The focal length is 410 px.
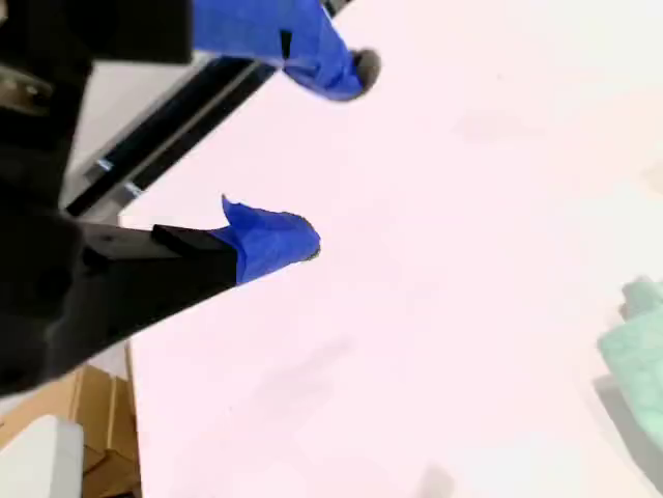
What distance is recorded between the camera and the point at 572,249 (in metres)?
0.22

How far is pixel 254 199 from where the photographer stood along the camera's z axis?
1.411 ft

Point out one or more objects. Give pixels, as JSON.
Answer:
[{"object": "black rail", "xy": [176, 115]}]

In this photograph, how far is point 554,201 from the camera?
235 mm

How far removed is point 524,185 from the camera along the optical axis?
0.830 ft

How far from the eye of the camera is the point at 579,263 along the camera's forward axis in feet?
0.69
